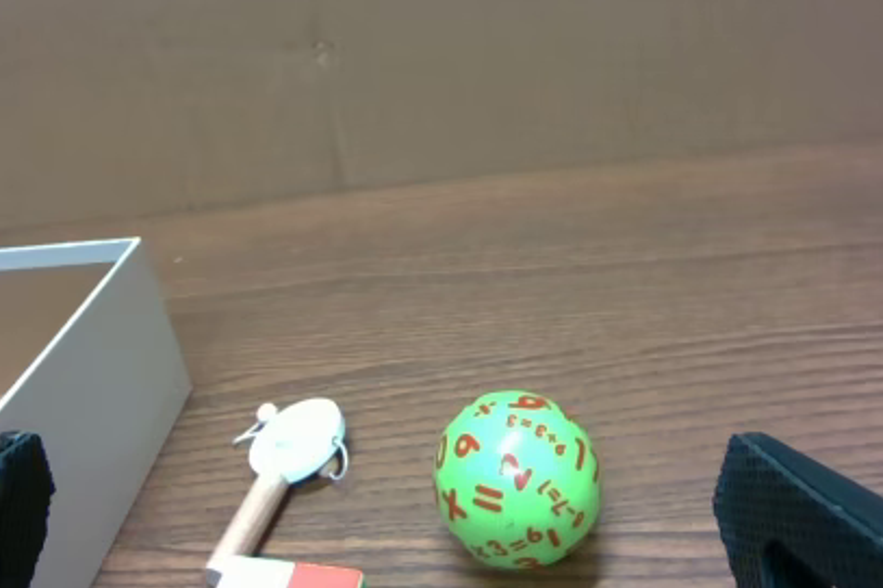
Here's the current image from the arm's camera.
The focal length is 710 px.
Operator: Which way would a fan aimed from the green numbered ball located at (517, 467) at the wooden handle located at (261, 502) push the air, right or left as seen by the camera?
A: right B: left
Robot: B: left
Operator: Would shifting the wooden handle located at (261, 502) a little to the right in the picture bring it closer to the green numbered ball located at (517, 467) there?
A: yes B: no
Robot: A: yes
